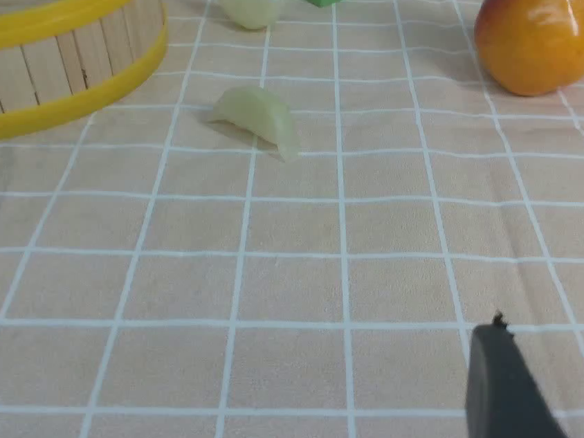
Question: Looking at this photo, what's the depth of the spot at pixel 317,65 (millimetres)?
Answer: Roughly 436 mm

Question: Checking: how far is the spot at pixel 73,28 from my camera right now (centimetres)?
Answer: Roughly 35.5 cm

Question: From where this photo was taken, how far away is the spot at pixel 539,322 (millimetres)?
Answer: Roughly 275 mm

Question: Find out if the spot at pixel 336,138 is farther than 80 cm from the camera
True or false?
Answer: False

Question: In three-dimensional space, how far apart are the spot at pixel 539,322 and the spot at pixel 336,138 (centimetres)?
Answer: Roughly 16.1 cm

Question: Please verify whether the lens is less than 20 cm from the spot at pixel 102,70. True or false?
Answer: False

